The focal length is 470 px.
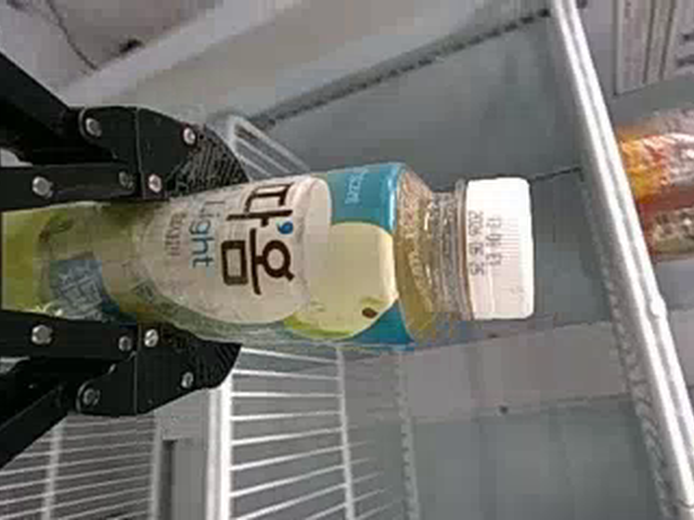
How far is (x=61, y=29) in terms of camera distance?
1129mm

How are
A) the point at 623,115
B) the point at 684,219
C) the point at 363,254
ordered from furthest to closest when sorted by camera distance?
the point at 623,115, the point at 684,219, the point at 363,254

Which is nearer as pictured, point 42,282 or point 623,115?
point 42,282

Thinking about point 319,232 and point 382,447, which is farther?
point 382,447

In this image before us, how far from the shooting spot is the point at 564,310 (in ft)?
1.844

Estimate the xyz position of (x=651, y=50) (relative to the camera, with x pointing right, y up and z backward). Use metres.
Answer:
(0.261, 0.180, -0.375)

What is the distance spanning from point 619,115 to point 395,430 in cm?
45.8

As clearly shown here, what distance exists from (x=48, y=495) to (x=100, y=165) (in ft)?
2.320

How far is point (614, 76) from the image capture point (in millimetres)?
406

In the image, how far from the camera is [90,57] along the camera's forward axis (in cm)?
118.1

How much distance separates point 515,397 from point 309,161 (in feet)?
1.213

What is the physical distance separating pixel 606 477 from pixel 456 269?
51.8cm

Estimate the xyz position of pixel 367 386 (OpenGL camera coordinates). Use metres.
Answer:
(0.029, -0.171, -0.634)

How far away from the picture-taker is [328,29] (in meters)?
0.350

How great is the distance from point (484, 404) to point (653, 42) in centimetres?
42.5

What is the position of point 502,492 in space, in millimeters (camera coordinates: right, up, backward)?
(186, -280, -547)

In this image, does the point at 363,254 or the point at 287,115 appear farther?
the point at 287,115

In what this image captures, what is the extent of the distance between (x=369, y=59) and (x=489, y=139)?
7.19 inches

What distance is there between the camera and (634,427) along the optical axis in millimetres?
495

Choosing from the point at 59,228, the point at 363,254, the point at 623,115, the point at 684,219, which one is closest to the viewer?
the point at 363,254

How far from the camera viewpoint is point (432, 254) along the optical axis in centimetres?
12.4

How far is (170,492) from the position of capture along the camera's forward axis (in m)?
0.797

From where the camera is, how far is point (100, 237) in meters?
0.150
